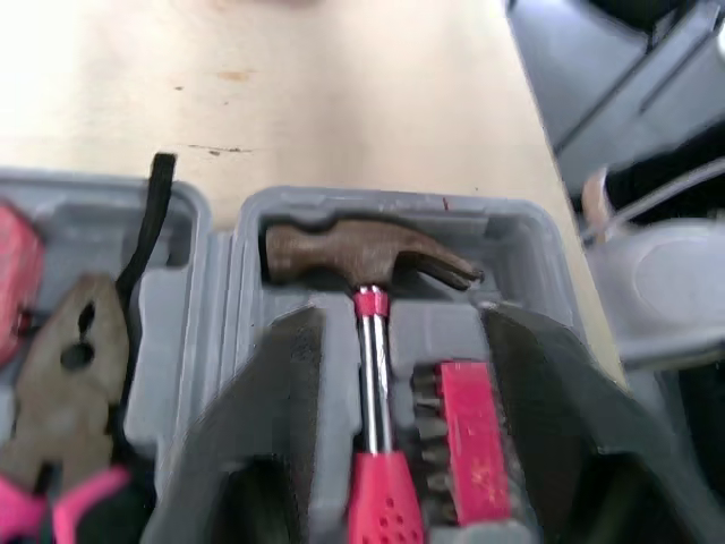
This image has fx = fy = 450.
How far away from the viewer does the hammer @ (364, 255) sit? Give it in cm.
15.5 cm
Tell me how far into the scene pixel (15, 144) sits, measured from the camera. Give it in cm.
16.7 cm
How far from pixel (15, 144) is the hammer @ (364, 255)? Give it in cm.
14.0 cm
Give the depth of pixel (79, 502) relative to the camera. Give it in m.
0.113 m
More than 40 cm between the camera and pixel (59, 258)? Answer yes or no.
No
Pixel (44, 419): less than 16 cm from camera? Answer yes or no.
Yes
